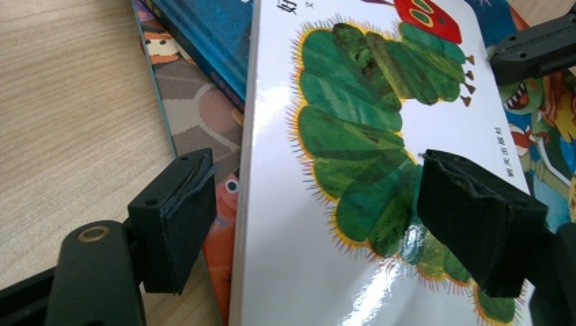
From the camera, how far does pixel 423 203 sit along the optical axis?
0.301ft

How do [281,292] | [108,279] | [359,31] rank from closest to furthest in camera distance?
[108,279], [281,292], [359,31]

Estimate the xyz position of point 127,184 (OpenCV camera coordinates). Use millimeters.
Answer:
(-63, 8, 115)

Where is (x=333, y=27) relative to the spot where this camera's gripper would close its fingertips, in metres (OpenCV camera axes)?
(0.008, -0.061, 0.002)

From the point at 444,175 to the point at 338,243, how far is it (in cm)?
3.5

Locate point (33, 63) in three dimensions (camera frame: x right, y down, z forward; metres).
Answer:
(-0.102, -0.040, 0.117)

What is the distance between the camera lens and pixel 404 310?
8.4 cm

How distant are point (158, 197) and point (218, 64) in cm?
6.7

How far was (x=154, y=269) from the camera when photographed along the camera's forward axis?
6.5 centimetres

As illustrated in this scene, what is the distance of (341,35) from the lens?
0.381 feet

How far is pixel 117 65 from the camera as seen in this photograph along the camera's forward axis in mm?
128

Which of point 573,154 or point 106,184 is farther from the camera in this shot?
point 573,154

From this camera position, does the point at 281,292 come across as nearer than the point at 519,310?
Yes

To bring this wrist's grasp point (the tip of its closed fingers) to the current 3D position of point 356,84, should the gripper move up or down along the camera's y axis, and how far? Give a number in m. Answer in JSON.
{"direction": "up", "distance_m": 0.036}

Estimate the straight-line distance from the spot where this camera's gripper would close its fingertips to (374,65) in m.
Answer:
0.05

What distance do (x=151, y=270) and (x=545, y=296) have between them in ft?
0.27

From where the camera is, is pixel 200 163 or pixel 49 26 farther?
pixel 49 26

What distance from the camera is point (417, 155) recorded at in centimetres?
10.5

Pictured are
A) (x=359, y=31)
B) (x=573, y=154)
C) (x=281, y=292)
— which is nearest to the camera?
(x=281, y=292)

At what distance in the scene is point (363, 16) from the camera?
129 mm

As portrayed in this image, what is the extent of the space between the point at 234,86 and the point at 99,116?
58mm

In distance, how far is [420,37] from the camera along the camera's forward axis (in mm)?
142

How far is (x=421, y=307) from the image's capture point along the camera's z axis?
0.283 ft

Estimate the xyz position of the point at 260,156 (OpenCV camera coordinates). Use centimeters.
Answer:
(-0.8, -0.2, 8.4)

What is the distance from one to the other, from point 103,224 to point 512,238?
88 mm

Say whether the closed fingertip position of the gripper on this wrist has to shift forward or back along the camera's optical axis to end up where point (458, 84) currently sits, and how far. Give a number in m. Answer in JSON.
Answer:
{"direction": "forward", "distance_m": 0.032}

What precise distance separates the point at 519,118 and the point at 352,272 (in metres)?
0.16
